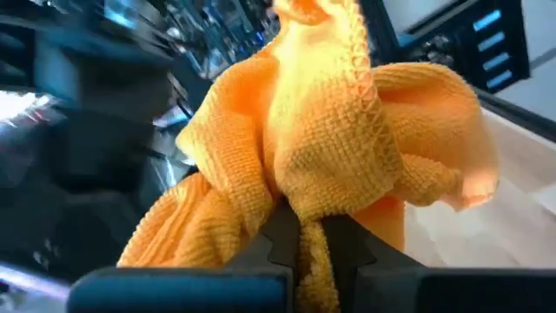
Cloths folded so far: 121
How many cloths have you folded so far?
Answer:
I have folded 121 cloths so far.
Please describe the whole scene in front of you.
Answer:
A bunched-up orange cloth is held at my gripper and fills the middle of the view. Behind it on the left is a dark, blurry, cluttered area, and on the right there is a pale surface with a dark object bearing light blue marks above it.
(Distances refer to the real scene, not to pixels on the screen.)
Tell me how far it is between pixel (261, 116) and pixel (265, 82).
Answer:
1.4cm
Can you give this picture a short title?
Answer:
Gripper holding orange fabric
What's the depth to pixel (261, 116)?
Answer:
10.4cm
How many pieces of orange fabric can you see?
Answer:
I can see one piece of orange fabric.
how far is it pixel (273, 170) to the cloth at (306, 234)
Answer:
2.4cm
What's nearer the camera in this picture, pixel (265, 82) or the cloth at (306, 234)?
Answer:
the cloth at (306, 234)
